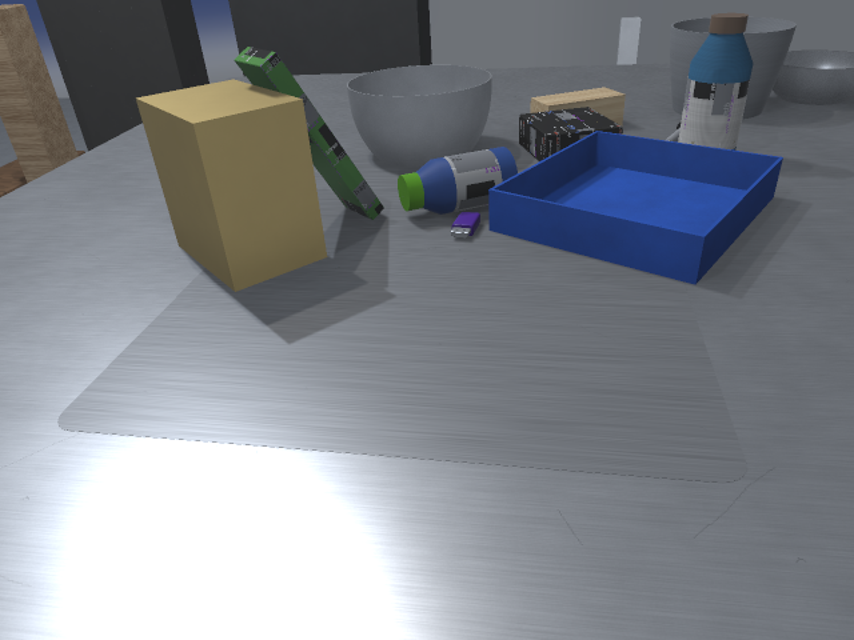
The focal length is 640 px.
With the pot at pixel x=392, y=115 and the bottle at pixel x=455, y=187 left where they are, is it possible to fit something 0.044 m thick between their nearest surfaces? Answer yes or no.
yes
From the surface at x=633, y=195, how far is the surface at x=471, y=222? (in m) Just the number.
0.152
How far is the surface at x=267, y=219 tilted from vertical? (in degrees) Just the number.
0
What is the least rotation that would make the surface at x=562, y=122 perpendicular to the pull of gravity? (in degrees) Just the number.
0
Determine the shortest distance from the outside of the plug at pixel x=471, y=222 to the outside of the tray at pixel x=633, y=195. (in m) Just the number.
0.009
